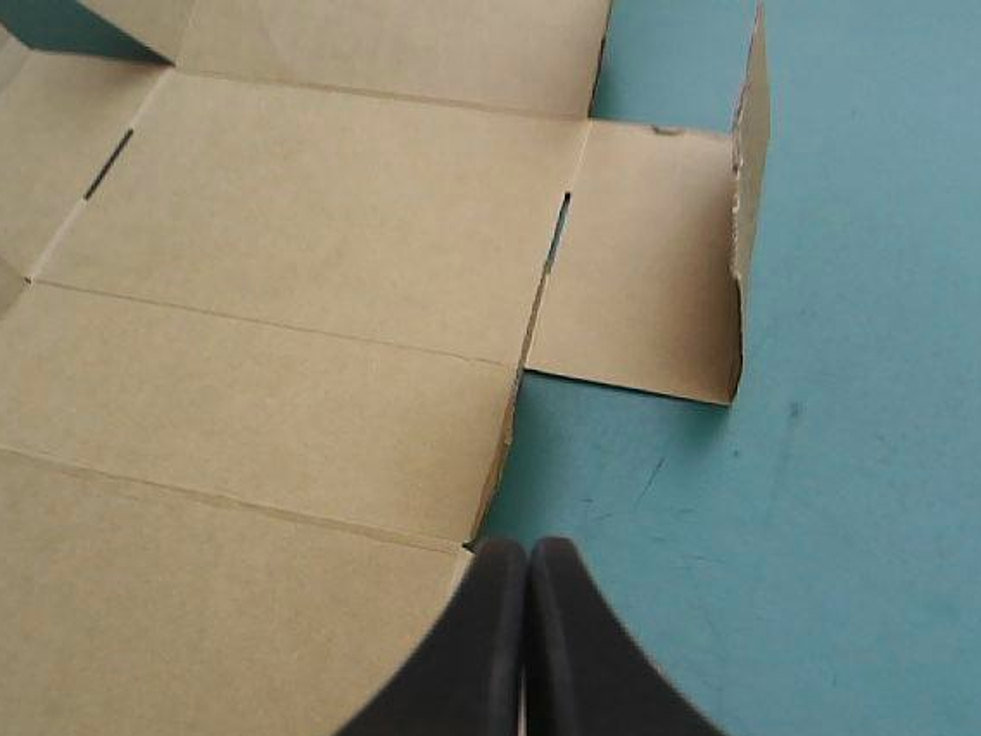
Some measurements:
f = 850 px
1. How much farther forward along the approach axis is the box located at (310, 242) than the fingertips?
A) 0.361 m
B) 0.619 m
A) 0.361 m
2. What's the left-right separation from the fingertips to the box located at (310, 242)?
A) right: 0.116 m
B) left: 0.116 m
B) left: 0.116 m
